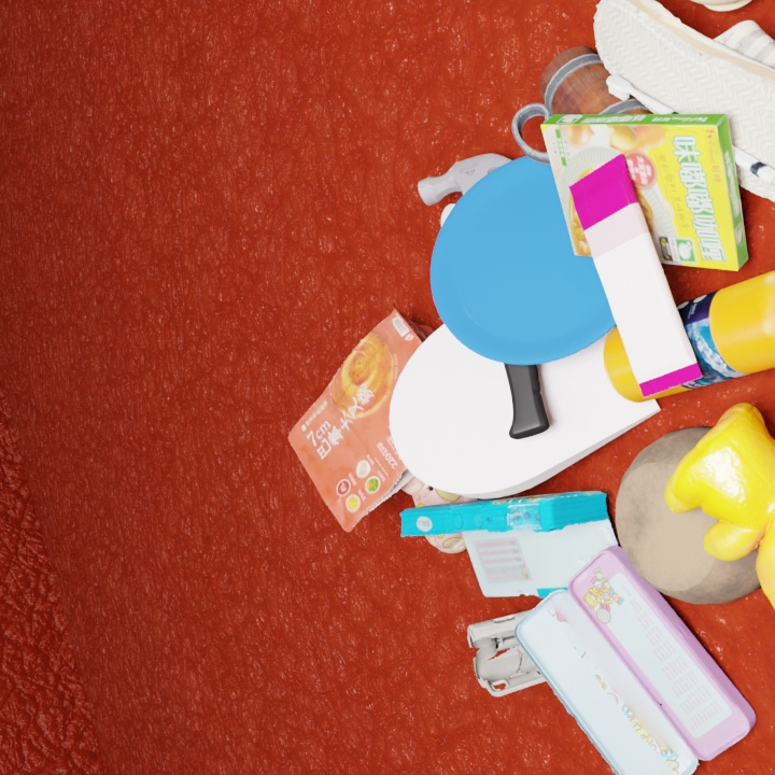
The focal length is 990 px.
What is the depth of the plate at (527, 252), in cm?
96.3
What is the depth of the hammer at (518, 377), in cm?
99.9
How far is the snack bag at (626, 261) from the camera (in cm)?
83.4
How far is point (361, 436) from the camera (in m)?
1.103
